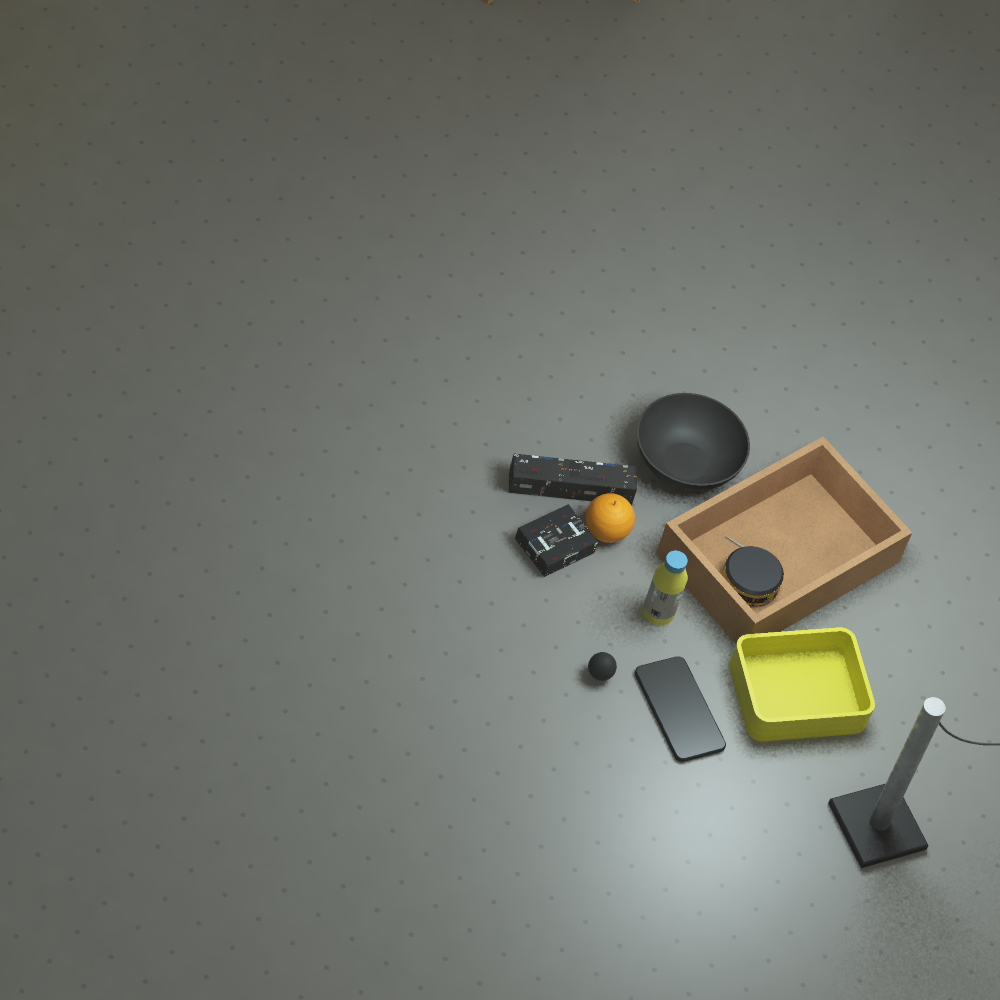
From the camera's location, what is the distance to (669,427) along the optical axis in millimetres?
5283

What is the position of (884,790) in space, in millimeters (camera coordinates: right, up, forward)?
(519, -392, 4868)

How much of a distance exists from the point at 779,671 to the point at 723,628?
3.99 inches

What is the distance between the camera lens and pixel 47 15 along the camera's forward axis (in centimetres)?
558.0

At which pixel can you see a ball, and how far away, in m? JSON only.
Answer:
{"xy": [602, 666], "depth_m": 4.988}

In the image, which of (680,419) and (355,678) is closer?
(355,678)

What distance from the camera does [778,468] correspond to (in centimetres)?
519.3

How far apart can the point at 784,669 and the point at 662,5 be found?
1276 millimetres

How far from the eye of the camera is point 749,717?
4.99 m

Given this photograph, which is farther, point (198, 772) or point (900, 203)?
point (900, 203)

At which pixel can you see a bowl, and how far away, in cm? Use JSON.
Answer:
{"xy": [692, 441], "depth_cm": 528.7}

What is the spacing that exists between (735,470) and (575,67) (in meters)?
0.82

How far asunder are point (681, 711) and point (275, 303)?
883 mm

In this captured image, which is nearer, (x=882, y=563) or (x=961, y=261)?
(x=882, y=563)

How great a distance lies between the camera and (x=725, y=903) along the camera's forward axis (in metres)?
4.84

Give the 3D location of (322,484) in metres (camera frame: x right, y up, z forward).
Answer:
(-0.253, 0.022, 5.138)

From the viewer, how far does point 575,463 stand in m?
5.18

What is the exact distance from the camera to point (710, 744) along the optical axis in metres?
4.97

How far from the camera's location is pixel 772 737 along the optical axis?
499.7cm
